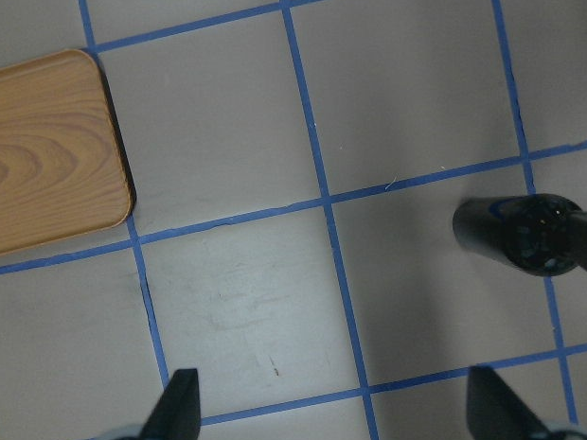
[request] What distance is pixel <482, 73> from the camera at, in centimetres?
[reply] The depth is 51.7 cm.
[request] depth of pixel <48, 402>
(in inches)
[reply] Roughly 22.0 in from the viewpoint.
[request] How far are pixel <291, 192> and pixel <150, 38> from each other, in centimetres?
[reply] Approximately 25.3 cm.
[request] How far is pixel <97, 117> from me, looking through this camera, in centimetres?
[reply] 53.6 cm from the camera.
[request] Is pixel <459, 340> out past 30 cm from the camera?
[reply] Yes.
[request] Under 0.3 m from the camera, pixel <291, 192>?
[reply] No.
